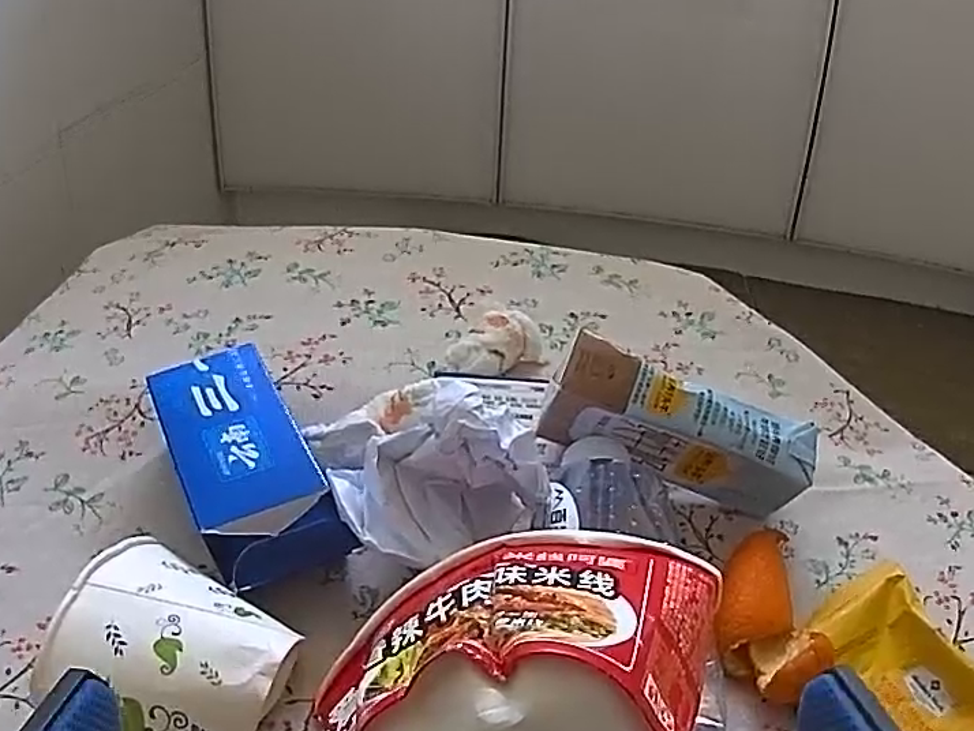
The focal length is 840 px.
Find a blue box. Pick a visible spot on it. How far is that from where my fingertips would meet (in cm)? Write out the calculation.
Where the fingertips would meet: at (462, 668), depth: about 13.1 cm
Blue box: at (255, 488), depth: about 32.7 cm
Forward = object depth - fingertip depth = 32.7 - 13.1 = 19.6 cm
Right of the fingertips: about -8.2 cm
Down from the fingertips: about -1.9 cm
Distance = sqrt(forward^2 + right^2 + down^2) = sqrt(19.6^2 + (-8.2)^2 + (-1.9)^2) = 21.3 cm
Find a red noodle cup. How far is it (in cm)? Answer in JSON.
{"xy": [528, 674], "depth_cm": 20.6}
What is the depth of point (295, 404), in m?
0.418
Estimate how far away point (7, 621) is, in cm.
31.3
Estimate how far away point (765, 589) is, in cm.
31.7
